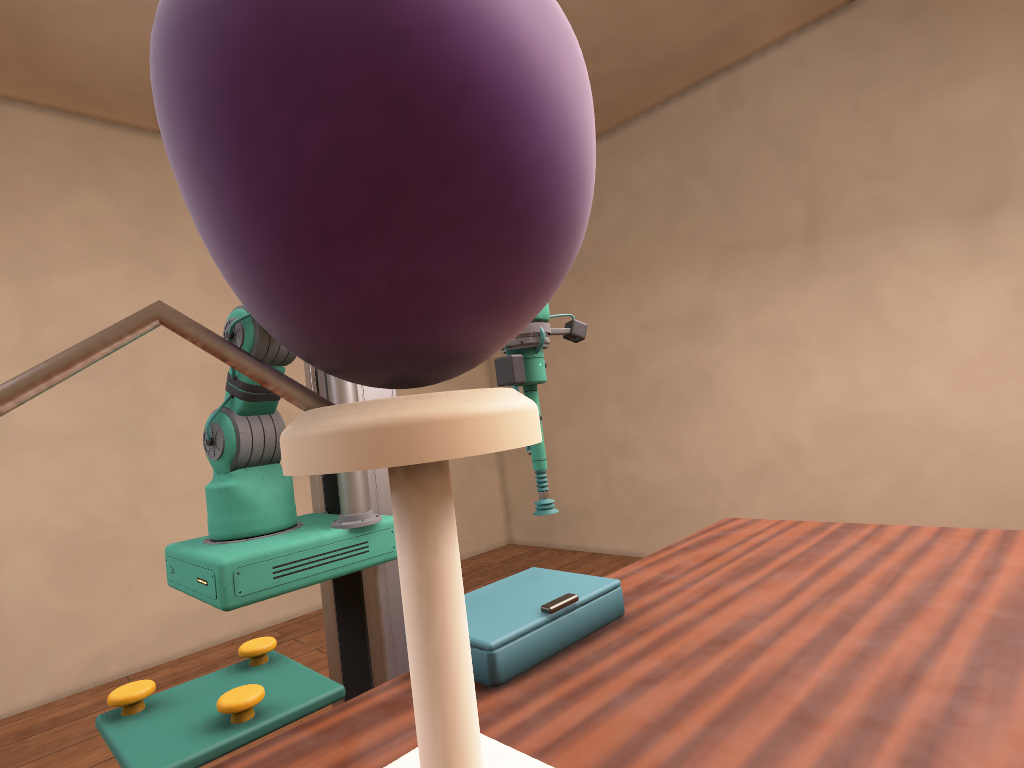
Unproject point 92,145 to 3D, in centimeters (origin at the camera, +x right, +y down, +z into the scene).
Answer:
(-199.8, -113.6, 272.4)

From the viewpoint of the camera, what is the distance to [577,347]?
3.745m

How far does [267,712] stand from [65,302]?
2.845 meters

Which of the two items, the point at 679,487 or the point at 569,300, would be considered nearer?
the point at 679,487

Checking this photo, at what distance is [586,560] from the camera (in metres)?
3.556

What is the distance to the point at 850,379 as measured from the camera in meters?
2.634

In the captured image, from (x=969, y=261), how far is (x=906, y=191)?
0.391 m

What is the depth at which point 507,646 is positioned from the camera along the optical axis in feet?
1.650

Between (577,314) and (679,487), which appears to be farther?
(577,314)

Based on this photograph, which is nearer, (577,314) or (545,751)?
(545,751)

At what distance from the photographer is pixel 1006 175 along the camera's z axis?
2221 mm

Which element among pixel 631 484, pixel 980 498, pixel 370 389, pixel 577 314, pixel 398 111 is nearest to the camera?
pixel 398 111

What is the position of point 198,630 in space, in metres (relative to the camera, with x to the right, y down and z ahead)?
(-1.526, 1.200, 2.784)

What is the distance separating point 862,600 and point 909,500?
236.7 cm

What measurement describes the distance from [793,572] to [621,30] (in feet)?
8.536

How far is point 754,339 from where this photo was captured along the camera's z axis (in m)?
2.934

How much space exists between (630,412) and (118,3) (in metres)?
3.000

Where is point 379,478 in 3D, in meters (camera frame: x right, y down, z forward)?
(-0.261, 0.186, 1.128)

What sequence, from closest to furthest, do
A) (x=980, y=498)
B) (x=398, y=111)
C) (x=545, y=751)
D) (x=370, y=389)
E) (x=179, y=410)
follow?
(x=398, y=111) → (x=545, y=751) → (x=370, y=389) → (x=980, y=498) → (x=179, y=410)

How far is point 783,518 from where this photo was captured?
9.429 ft

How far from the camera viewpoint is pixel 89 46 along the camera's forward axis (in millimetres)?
2264

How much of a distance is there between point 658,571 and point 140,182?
10.419 ft

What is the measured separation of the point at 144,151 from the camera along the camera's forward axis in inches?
113.28
